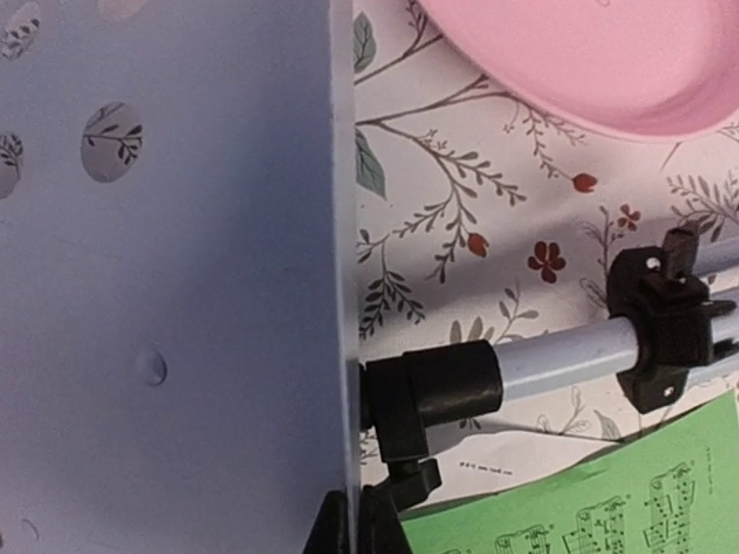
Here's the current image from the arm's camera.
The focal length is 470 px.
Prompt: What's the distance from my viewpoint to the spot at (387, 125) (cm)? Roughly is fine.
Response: 19

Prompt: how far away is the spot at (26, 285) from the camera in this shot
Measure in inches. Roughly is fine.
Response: 4

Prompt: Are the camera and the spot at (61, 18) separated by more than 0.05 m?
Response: yes

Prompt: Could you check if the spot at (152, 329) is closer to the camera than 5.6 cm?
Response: no

